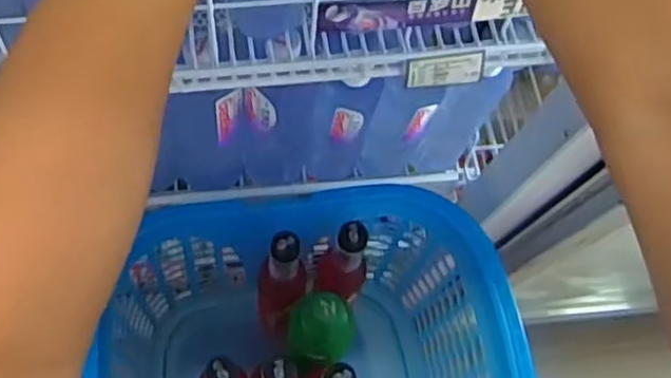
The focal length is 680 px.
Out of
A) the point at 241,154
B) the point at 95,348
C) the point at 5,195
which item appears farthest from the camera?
the point at 241,154

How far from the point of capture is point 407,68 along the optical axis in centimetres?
55.8

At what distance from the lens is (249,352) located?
2.872 ft

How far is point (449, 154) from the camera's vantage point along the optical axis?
2.730 feet

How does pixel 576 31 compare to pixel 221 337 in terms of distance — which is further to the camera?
pixel 221 337

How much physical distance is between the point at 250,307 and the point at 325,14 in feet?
1.480

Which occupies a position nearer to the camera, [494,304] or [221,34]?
[221,34]

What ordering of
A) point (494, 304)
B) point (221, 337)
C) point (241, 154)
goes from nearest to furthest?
point (494, 304) < point (241, 154) < point (221, 337)

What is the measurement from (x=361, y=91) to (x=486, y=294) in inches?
9.09

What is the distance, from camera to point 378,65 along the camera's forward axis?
559 mm

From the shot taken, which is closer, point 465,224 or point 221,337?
point 465,224

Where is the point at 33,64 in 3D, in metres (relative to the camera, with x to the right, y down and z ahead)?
(-0.113, -0.046, 0.240)

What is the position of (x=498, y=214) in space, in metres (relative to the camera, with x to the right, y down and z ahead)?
(0.174, 0.028, 0.781)

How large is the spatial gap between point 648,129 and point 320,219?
0.560 metres

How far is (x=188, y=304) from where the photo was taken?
0.842 metres

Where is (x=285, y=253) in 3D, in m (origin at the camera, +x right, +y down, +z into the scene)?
(-0.054, 0.065, 0.695)

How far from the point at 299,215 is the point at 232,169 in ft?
0.326

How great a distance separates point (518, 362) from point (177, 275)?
405 mm

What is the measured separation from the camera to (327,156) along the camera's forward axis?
814 mm

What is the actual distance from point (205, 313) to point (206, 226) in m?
0.165

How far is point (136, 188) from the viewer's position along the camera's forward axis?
0.280 metres

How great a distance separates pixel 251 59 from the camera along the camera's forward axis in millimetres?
552

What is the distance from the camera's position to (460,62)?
21.97 inches
